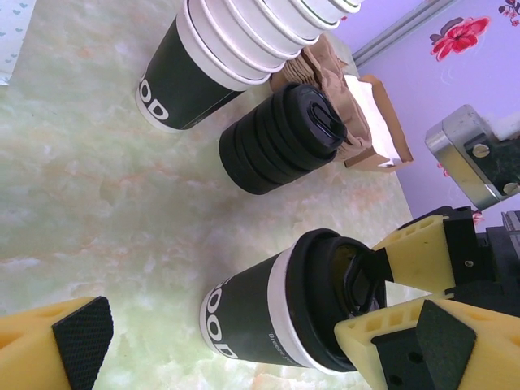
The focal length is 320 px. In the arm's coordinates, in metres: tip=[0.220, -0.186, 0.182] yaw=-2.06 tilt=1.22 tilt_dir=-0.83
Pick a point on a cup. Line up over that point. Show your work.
Cup: at (262, 316)
Where the gripper would land: (79, 345)
Offset right in the image ≈ 0.078 m
Offset up in the image ≈ 0.019 m
Image right, in the arm's axes = (cos(yaw), sin(yaw)) = (cos(-2.06), sin(-2.06)) = (-0.470, -0.883)
Image up, in the arm's axes = (-sin(yaw), cos(yaw)) = (0.883, -0.470)
Move = offset right × image right + offset up × image up = 0.078 × (-0.470, -0.883) + 0.019 × (0.883, -0.470) = (-0.020, -0.078) m
Target = tip + move = (0.220, -0.186) + (-0.020, -0.078) = (0.200, -0.264) m
Distance to move = √((-0.020)² + (-0.078)²) = 0.081 m
Already lined up (within 0.02 m)? 0.081 ≥ 0.02, so no
